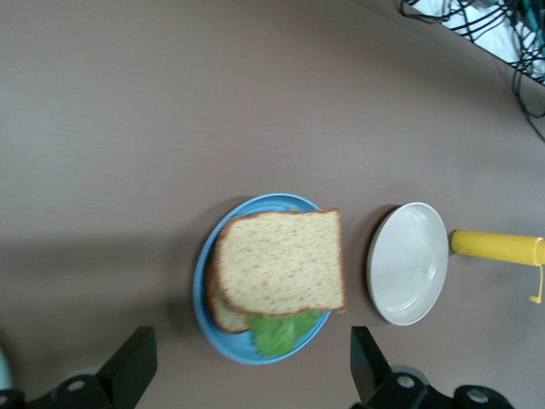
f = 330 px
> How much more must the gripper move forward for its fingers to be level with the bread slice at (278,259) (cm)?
around 19 cm
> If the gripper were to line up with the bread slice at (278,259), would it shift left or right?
right
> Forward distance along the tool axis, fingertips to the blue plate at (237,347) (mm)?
around 205 mm
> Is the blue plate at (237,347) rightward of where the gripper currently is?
nope
